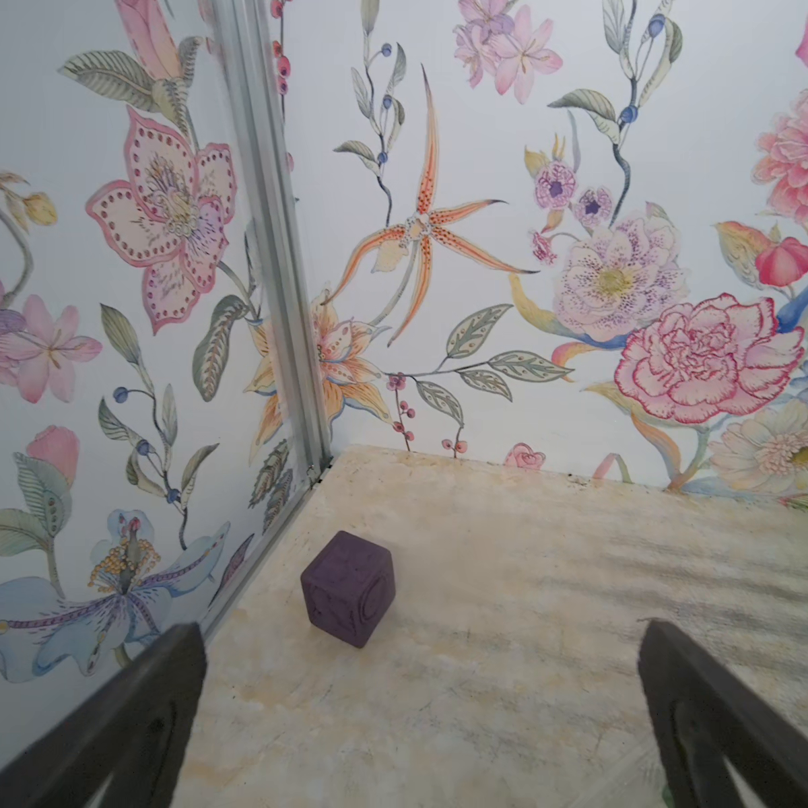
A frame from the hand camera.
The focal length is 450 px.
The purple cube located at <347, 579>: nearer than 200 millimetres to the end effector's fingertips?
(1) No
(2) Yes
1
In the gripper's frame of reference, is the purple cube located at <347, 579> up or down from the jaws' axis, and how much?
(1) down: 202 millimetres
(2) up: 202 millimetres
1
